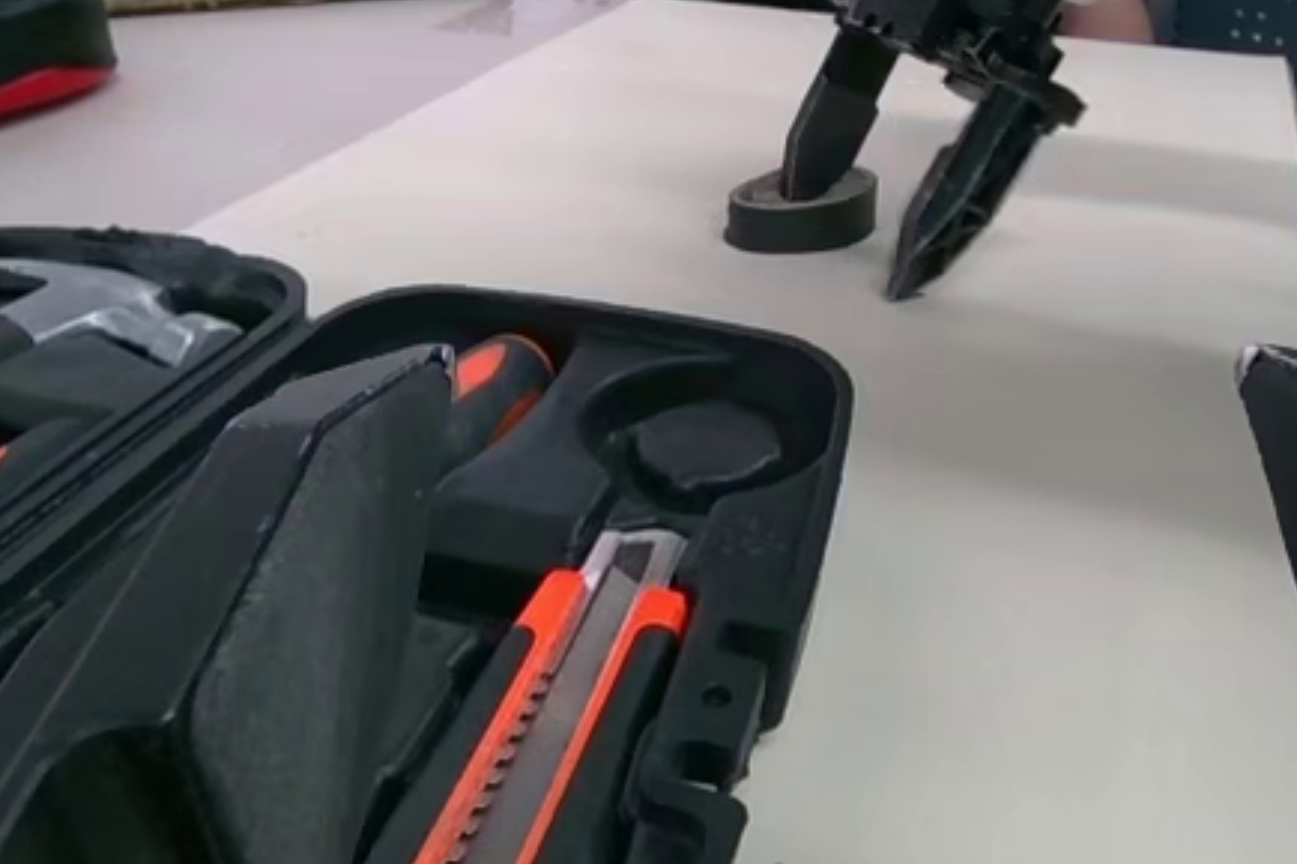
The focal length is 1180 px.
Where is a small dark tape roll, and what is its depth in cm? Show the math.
Pixel: (763, 219)
Endpoints: (729, 214), (873, 209)
Span in pixels = √((873 - 729)² + (214 - 209)²) = 144 px
True span ≈ 5.0 cm
Distance = focal length · true span / span in pixels = 1180 · 5.0 / 144 = 41.0 cm
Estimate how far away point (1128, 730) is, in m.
0.211
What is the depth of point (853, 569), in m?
0.251
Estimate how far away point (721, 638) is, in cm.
20.5
